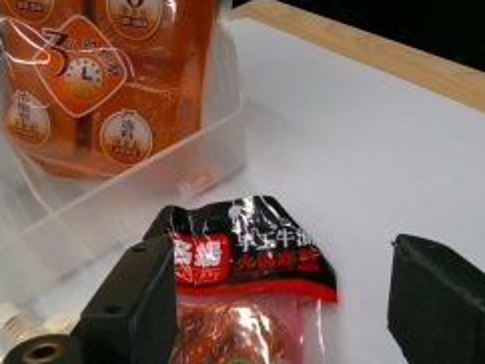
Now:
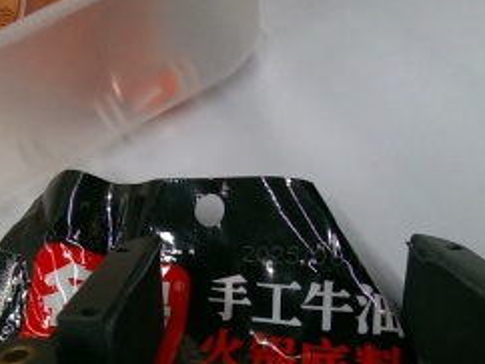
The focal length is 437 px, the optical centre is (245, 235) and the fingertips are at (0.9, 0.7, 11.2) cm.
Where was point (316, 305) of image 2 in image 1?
[281, 238]
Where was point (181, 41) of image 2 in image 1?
[215, 156]
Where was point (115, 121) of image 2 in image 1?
[187, 191]
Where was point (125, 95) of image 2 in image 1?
[191, 180]
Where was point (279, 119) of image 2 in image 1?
[258, 186]
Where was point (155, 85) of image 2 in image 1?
[203, 176]
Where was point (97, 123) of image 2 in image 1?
[179, 193]
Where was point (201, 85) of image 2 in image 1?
[222, 175]
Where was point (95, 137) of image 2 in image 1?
[175, 199]
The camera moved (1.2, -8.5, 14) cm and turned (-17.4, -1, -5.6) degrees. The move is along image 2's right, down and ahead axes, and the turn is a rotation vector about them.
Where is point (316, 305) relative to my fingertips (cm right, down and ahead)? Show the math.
In image 1: (281, 238)
Lens distortion: small
Corrected for the turn = (281, 238) rotated by (17.4, 1, 5.6) degrees = (297, 106)
Disparity in y = 106 - 305 = -199 px
Pixels from centre = 106 - 235 = -129 px
Depth = (focal length * move down - pixels from centre * move ahead) / disparity = (437 * (-8.5) - (-129) * 14) / (-199) = (-3714.5 - (-1806)) / (-199) = -1908.5 / (-199) = 9.6 cm
Right of the camera = (x - centre x) * depth / focal length = (316 - 245) * 9.6 / 437 = 1.6 cm
Down from the camera = (y - centre y) * depth / focal length = (305 - 235) * 9.6 / 437 = 1.5 cm
Offset = (right, down, depth) - fingertips = (1.6, 1.5, 9.6) - (0.9, 0.7, 11.2) = (0.7, 0.8, -1.6) cm
Between the fingers? yes
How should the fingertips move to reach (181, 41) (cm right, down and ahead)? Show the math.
In image 1: (215, 156)
Lens distortion: small
Corrected for the turn = (215, 156) rotated by (17.4, 1, 5.6) degrees = (236, 4)
Disparity in x = 236 - 181 = 55 px
Pixels from centre = 236 - 245 = -9 px
Depth = (focal length * move right - pixels from centre * move ahead) / disparity = (437 * 1.2 - (-9) * 14) / 55 = (524.4 - (-126)) / 55 = 650.4 / 55 = 11.8 cm
Right of the camera = (x - centre x) * depth / focal length = (181 - 245) * 11.8 / 437 = -1.7 cm
Down from the camera = (y - centre y) * depth / focal length = (41 - 235) * 11.8 / 437 = -5.2 cm
Offset = (right, down, depth) - fingertips = (-1.7, -5.2, 11.8) - (0.9, 0.7, 11.2) = (-2.6, -5.9, 0.6) cm
Between the fingers? no
